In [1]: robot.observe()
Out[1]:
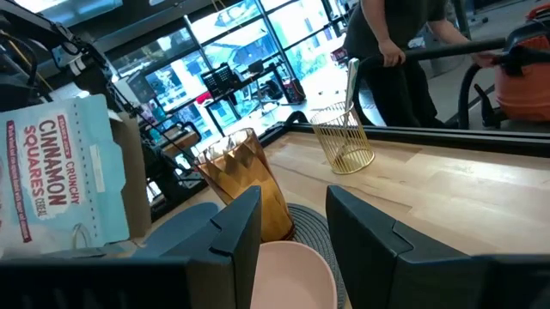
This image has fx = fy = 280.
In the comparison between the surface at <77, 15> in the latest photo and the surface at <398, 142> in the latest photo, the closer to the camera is the surface at <398, 142> in the latest photo.
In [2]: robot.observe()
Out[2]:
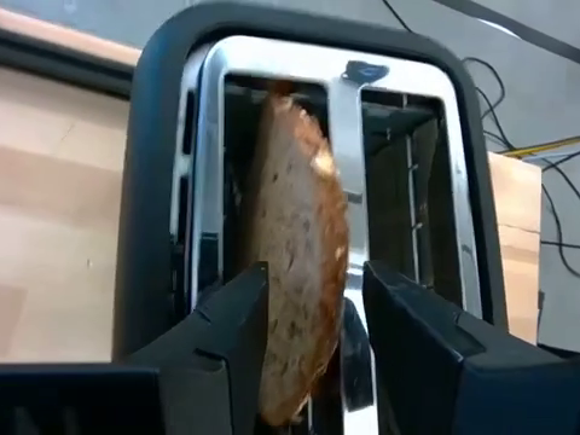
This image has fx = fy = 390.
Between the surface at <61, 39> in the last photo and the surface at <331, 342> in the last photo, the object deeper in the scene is the surface at <61, 39> in the last photo.
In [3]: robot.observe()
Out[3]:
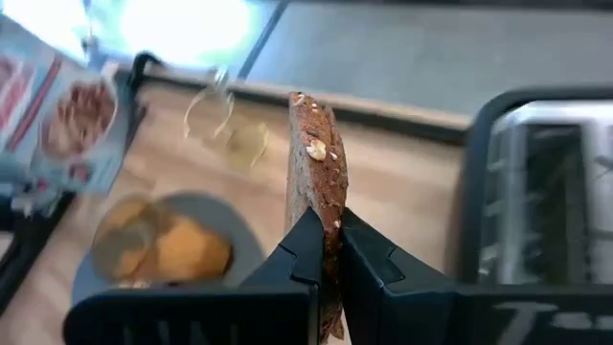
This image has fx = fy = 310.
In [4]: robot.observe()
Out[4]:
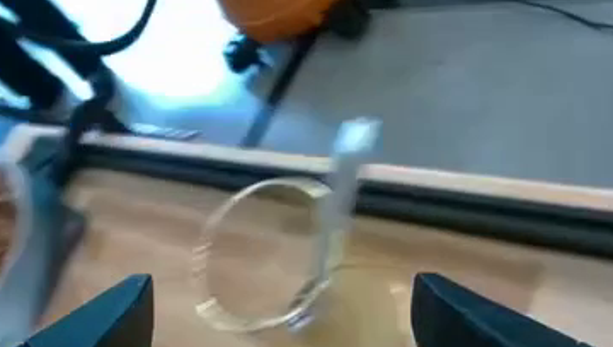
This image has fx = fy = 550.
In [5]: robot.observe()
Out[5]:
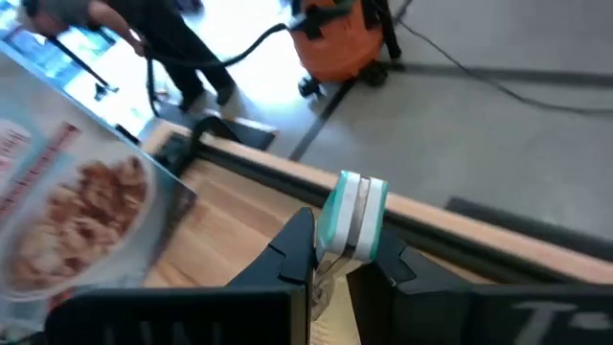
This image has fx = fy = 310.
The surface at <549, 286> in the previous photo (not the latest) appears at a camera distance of 321 mm.
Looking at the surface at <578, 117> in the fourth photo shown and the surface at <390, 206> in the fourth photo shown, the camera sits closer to the surface at <390, 206> in the fourth photo shown.
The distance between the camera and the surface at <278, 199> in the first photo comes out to 366 mm.
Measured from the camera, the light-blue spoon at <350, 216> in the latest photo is 72 mm away.
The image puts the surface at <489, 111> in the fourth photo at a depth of 1351 mm.
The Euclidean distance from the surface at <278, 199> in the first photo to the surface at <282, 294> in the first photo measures 113 mm.
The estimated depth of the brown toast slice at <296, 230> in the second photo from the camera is 117 mm.
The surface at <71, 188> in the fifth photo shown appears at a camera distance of 316 mm.
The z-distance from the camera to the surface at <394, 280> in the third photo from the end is 60 mm.
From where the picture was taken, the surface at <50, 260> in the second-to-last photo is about 472 mm away.
